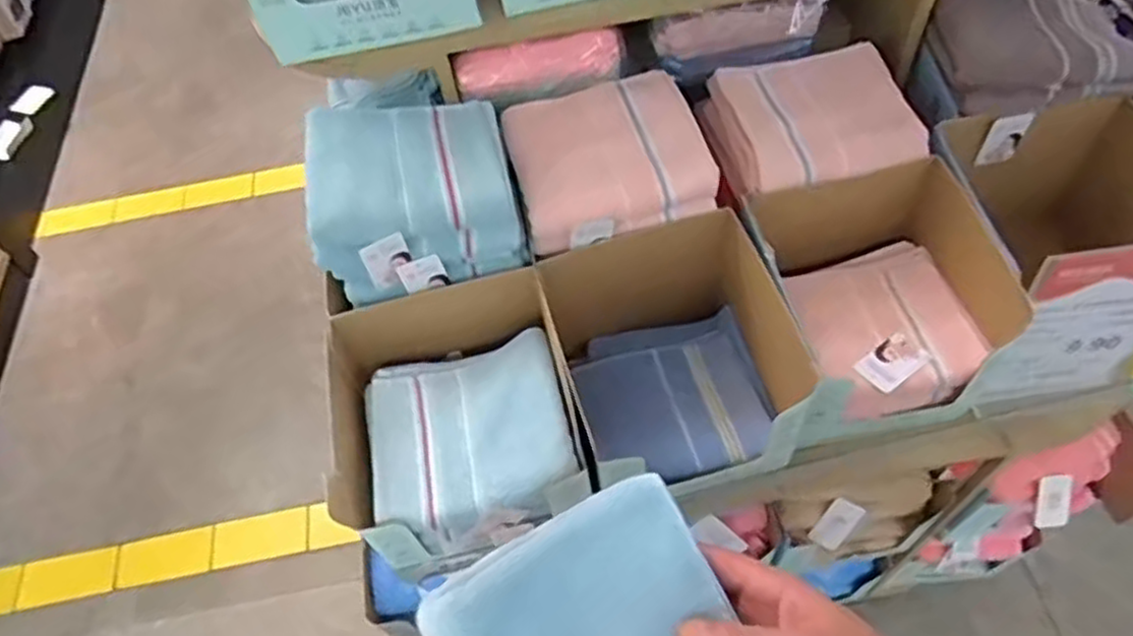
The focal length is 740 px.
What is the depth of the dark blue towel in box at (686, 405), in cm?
76.8
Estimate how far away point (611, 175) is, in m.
0.68
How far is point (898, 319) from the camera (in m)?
0.73
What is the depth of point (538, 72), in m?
0.74
